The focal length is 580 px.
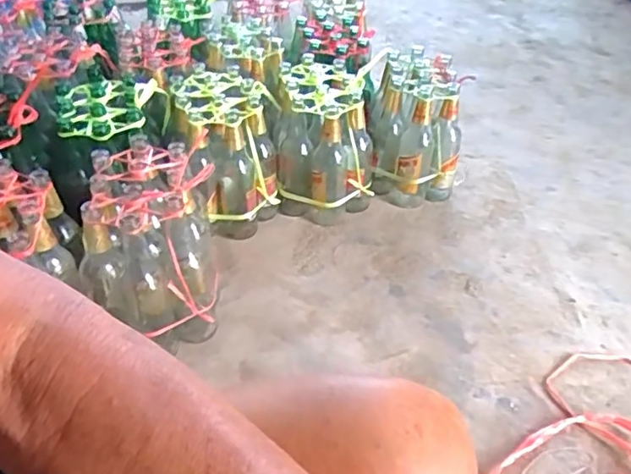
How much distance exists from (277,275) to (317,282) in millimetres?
76

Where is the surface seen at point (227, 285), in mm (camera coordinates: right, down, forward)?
(-162, 90, 1073)

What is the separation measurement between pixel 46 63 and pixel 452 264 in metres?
0.913

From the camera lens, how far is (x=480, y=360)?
0.971 metres

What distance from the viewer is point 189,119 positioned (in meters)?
1.028

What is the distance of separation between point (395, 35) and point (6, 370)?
2.045m

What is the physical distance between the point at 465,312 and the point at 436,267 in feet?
0.387

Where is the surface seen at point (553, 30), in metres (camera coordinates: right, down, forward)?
(0.922, -0.801, 2.242)

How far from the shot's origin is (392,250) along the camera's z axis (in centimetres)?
115.4

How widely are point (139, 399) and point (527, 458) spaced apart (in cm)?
74.8

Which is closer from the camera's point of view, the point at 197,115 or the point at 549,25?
the point at 197,115

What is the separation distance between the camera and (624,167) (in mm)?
1474

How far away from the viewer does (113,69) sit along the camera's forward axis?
1.194m

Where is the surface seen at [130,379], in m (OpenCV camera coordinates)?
(-0.079, 0.061, 0.246)

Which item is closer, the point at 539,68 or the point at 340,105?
the point at 340,105

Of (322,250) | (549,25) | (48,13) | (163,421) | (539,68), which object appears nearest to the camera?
(163,421)

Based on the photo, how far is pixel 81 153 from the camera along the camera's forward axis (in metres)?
1.036

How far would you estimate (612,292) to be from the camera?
44.71 inches

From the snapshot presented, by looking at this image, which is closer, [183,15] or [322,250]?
[322,250]

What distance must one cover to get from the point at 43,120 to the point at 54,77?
0.292 ft

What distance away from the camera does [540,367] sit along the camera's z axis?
38.11 inches

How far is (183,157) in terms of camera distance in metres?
0.921

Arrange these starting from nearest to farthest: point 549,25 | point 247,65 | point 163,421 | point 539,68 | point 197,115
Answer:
point 163,421 < point 197,115 < point 247,65 < point 539,68 < point 549,25
